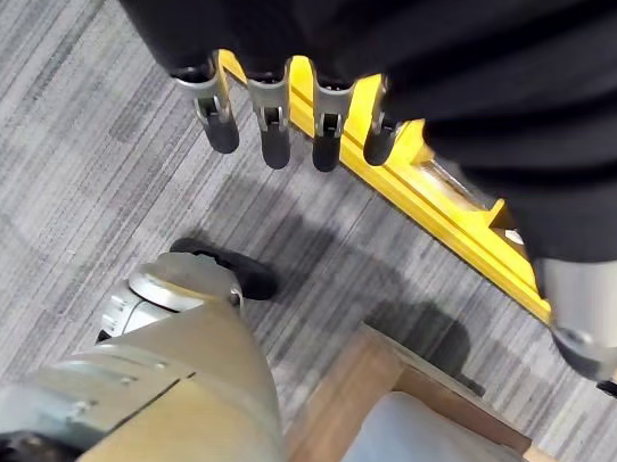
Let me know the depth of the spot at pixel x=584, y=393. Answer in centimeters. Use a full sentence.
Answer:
The range from the camera to the spot at pixel x=584, y=393 is 73.7 cm.
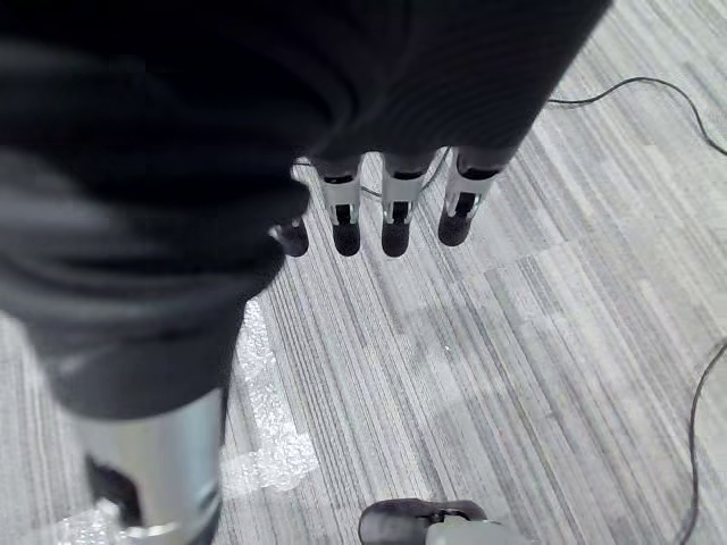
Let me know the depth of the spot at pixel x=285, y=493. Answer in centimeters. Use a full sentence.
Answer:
The range from the camera to the spot at pixel x=285, y=493 is 54.0 cm.
